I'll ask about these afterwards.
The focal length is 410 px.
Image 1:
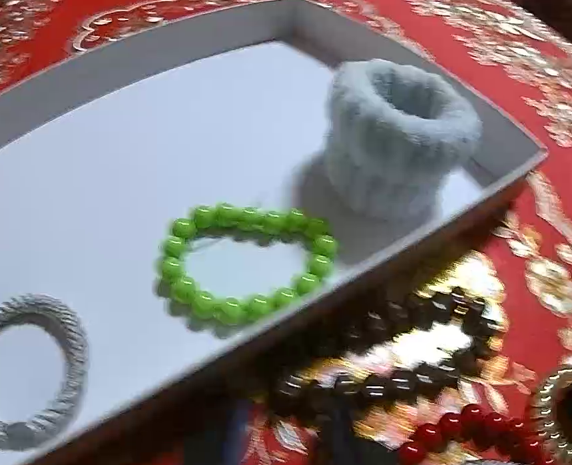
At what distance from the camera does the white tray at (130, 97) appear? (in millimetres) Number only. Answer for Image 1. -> 236
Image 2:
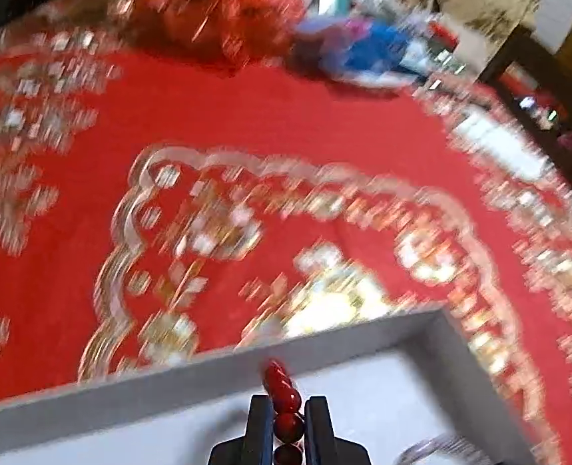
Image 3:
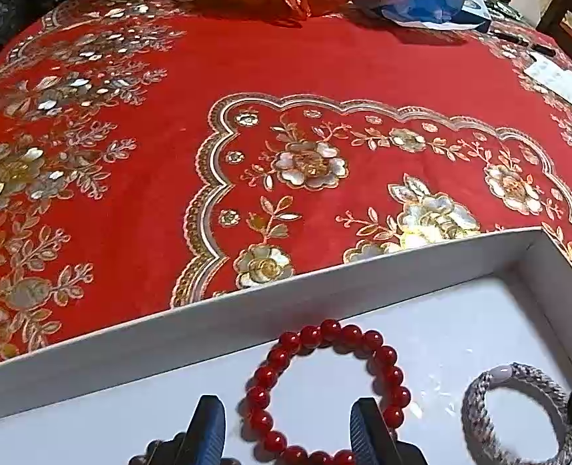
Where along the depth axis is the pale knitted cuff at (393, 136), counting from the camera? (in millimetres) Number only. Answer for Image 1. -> 141
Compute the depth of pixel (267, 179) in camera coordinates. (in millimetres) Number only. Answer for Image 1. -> 186
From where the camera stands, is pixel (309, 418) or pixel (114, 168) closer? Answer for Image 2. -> pixel (309, 418)
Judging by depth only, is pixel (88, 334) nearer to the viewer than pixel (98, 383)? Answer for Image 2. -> Nope.
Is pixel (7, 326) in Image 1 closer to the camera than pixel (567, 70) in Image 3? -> Yep.
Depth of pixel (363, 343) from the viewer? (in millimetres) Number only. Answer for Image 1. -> 139
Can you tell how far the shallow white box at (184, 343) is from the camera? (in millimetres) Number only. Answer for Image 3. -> 151
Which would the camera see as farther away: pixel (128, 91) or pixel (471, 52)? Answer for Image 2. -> pixel (471, 52)
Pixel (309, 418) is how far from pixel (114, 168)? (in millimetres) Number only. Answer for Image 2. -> 234
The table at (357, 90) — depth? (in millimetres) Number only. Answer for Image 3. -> 325
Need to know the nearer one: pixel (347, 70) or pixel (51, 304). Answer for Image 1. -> pixel (51, 304)
